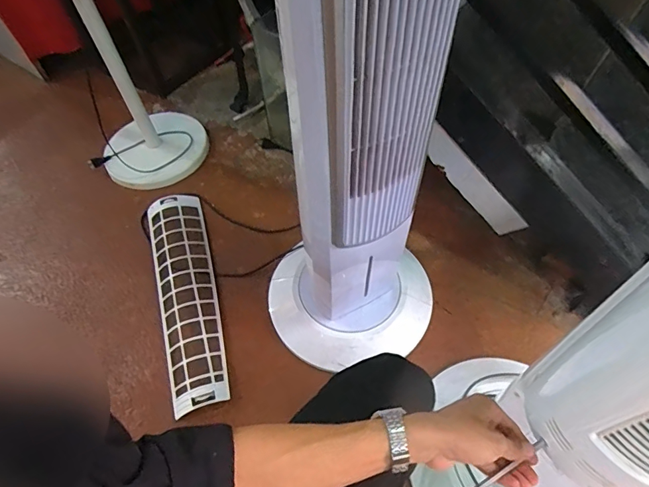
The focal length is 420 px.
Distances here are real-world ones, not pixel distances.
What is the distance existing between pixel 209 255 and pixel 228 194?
222 millimetres

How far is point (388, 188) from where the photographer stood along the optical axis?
0.537 m

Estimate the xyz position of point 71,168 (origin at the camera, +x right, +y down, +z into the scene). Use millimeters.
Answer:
(-742, -220, 1225)

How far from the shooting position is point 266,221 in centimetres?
108.0

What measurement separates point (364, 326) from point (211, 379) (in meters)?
0.315

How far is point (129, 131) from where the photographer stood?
49.29 inches

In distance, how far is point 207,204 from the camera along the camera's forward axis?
3.653 feet

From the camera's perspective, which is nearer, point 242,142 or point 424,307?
point 424,307

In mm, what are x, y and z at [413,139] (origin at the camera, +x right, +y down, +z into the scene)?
(101, -118, 487)

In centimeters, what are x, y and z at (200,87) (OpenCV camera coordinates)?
(-41.6, -52.2, 141.1)

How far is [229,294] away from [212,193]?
32.6 cm

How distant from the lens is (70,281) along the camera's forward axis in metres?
1.000

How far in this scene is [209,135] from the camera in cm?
124.1

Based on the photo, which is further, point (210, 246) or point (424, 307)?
point (210, 246)

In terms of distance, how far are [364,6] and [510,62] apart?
0.530 meters

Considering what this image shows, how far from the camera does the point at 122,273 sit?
998mm

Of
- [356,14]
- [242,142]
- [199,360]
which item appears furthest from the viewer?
[242,142]

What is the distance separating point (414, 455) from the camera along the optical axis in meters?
0.418

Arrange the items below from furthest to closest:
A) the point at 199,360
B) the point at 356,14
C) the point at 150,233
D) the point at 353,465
the point at 150,233, the point at 199,360, the point at 353,465, the point at 356,14

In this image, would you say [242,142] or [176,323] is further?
[242,142]

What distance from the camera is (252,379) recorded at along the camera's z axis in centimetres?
86.4

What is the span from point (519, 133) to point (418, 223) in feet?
1.060

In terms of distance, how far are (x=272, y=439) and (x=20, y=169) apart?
4.162 ft
